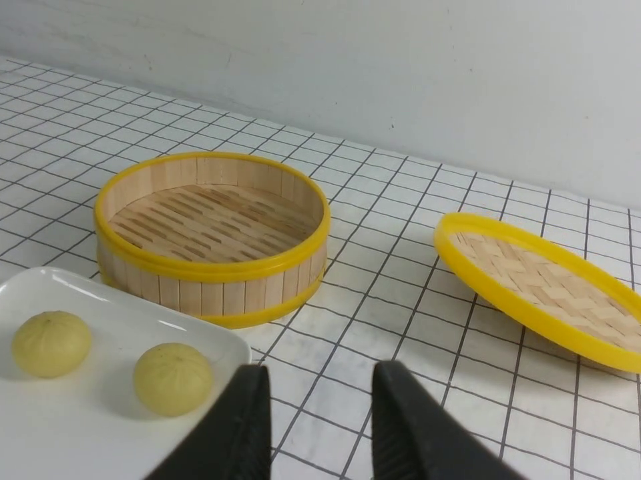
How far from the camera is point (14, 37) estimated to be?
1.10 metres

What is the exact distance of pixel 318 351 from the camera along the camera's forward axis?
508mm

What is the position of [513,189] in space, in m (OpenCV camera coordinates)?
(0.252, -0.066, 0.806)

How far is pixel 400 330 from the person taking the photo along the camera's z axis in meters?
0.54

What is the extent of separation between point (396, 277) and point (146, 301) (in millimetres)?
246

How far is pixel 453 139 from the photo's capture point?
84.2 centimetres

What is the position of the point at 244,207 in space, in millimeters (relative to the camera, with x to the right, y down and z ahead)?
(-83, -35, 652)

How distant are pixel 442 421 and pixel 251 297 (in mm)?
426

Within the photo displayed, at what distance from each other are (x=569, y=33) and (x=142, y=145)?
55.7 cm

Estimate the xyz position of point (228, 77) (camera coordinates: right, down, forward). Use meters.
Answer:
(-0.144, -0.256, 0.950)

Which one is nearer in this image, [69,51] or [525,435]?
[525,435]

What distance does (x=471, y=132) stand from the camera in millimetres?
828

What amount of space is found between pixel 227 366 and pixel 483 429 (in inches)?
7.78

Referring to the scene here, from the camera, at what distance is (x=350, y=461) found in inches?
16.42

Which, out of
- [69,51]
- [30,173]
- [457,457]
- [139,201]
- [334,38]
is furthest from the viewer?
[69,51]

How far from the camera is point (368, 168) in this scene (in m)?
0.82

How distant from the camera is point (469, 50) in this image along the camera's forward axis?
0.78m

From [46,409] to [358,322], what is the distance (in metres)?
0.26

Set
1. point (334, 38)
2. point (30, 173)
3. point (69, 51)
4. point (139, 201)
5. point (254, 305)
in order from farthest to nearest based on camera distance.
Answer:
point (69, 51)
point (334, 38)
point (30, 173)
point (139, 201)
point (254, 305)

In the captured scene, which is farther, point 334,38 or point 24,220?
point 334,38

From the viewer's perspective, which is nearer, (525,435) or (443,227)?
(525,435)

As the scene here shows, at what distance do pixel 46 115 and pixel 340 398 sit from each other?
0.68 metres

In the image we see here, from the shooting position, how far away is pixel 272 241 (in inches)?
23.65
